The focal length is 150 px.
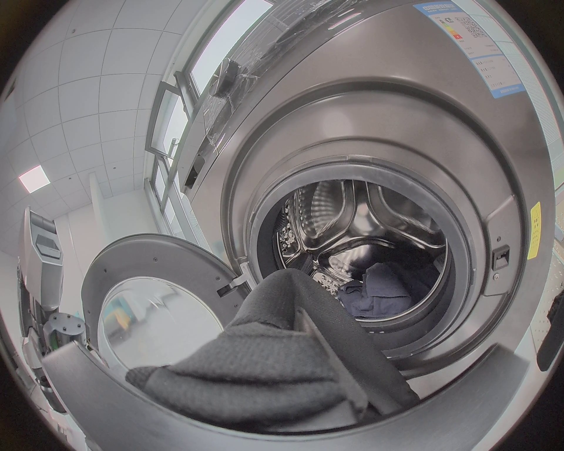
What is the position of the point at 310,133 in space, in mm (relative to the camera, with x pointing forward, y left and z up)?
(139, -28, 93)

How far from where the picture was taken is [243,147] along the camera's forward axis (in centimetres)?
18.6

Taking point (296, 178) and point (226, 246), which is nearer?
point (296, 178)

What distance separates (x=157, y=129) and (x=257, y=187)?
2944 mm

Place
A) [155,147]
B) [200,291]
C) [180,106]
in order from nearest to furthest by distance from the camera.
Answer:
[200,291], [180,106], [155,147]

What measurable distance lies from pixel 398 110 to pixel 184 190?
420mm

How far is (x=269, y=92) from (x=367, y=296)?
1.304 feet

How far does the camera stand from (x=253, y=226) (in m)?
0.230

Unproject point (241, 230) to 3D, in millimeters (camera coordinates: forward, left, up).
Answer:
(267, 73, -9)

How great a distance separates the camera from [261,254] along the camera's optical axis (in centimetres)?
26.4

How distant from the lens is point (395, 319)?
8.17 inches

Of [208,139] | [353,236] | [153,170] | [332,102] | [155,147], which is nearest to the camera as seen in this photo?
[332,102]

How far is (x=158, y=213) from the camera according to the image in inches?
117.08

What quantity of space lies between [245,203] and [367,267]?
43.4 cm

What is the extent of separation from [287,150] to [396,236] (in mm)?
377

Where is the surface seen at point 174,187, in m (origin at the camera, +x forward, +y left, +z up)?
(2.258, 1.867, 0.649)

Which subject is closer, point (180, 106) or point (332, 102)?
point (332, 102)

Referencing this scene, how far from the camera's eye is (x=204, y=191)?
0.929 ft

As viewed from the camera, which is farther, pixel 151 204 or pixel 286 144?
pixel 151 204

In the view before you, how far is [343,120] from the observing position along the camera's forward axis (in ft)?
0.380

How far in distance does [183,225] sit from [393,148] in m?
2.779

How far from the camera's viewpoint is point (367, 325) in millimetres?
241

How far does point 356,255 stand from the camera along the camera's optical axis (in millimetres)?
459
